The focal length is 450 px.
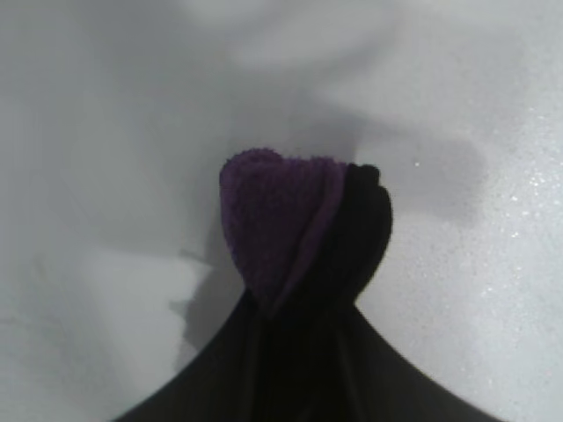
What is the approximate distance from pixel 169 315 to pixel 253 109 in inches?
3.26

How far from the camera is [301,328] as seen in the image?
0.101m

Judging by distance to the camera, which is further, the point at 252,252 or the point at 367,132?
the point at 367,132

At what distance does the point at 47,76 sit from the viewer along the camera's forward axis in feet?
0.473

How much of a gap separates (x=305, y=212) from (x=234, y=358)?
0.118ft

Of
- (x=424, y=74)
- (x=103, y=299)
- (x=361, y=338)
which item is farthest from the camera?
(x=103, y=299)

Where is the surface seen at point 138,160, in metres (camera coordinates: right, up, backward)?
(-0.048, 0.014, -0.150)

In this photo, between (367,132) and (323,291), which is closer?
(323,291)

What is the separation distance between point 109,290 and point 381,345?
116mm

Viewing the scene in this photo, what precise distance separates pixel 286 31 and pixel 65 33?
0.223 ft

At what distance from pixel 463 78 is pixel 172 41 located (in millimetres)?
86

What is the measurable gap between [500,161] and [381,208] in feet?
0.178

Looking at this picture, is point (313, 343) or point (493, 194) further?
point (493, 194)

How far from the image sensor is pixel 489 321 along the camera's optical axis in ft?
0.508

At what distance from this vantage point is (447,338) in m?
0.159

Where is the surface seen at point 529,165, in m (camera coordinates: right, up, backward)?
(0.074, 0.011, -0.137)

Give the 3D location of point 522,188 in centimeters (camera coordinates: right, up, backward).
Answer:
(7.3, 0.4, -14.0)

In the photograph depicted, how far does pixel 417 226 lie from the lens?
0.146 m

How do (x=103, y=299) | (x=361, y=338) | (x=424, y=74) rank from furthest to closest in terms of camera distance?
(x=103, y=299), (x=424, y=74), (x=361, y=338)

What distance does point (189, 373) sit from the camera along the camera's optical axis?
0.077 metres

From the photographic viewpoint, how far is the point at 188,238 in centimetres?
15.7

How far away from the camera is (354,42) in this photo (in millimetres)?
132

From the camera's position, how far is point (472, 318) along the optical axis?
0.155 metres
